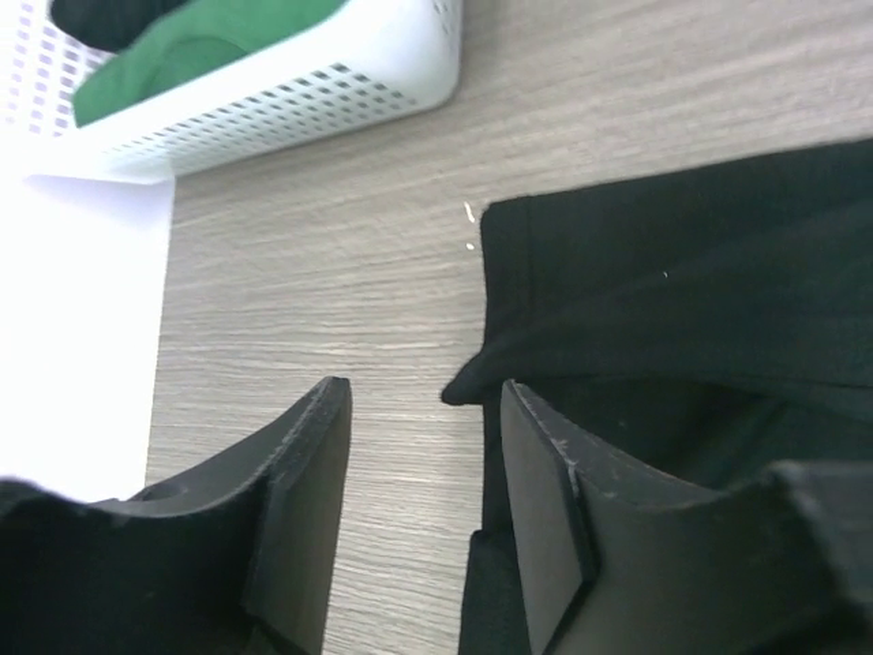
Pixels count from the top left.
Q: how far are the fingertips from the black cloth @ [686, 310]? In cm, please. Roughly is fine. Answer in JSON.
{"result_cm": 12}

